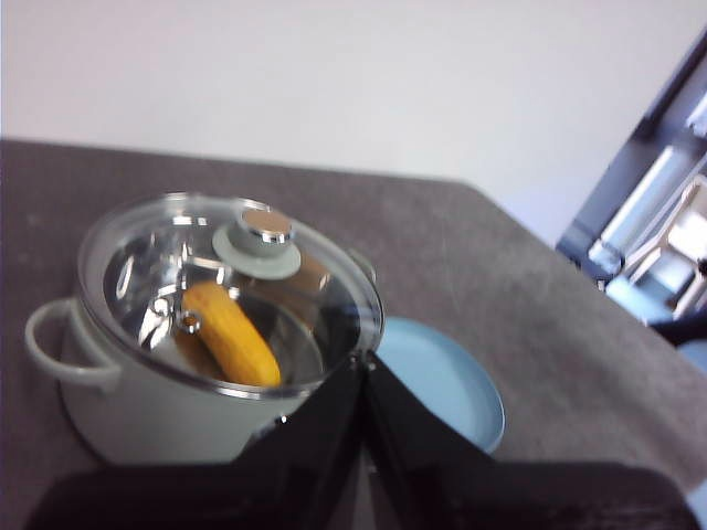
### How far must the jaws travel forward to reach the level of the corn at (x=244, y=356)?
0.249 m

### How far must the jaws travel forward to reach the level of the lid at (x=271, y=265)?
0.233 m

### So if I just push forward from here, do I pass within 0.048 m of the lid at (x=271, y=265)?
no

### left or right to line up w/ the corn at (x=244, y=356)?
left

